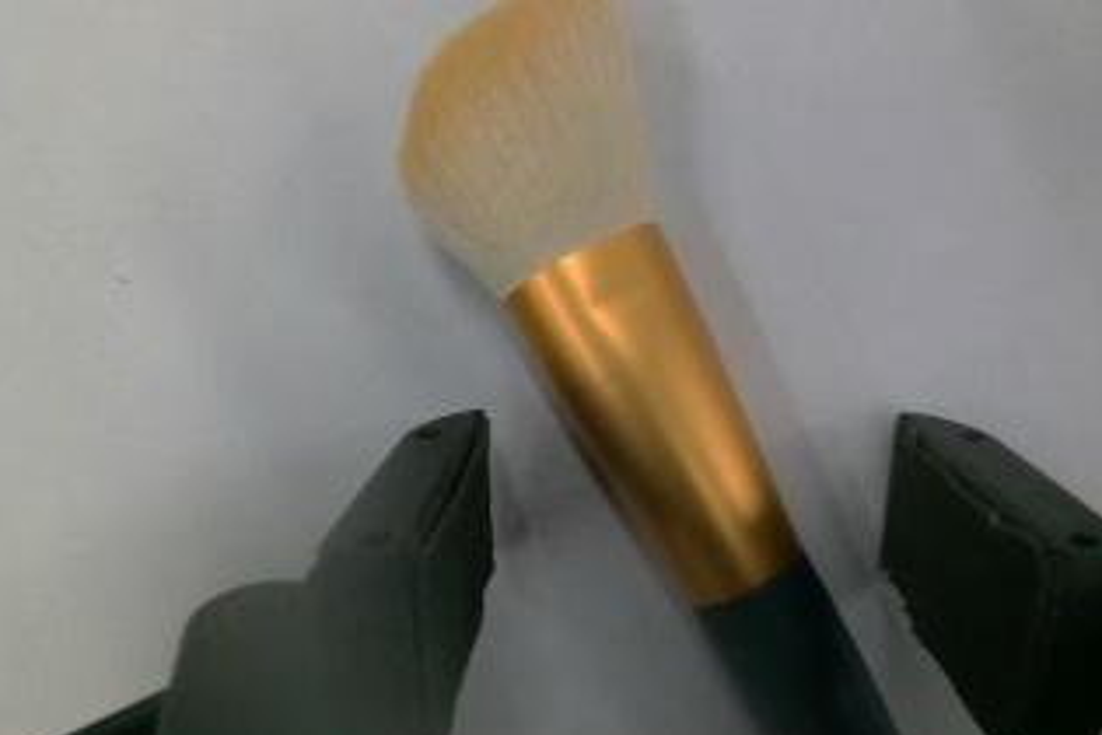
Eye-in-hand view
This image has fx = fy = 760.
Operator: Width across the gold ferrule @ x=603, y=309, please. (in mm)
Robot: Around 20mm
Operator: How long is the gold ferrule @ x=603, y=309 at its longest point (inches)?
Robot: Around 1.8in
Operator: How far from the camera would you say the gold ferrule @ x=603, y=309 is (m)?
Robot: Around 0.093m
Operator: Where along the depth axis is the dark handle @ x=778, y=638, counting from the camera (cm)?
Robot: Around 9.4cm
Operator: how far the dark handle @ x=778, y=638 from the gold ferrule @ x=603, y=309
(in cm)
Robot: Around 4.6cm
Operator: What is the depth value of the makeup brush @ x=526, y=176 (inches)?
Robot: Around 3.5in
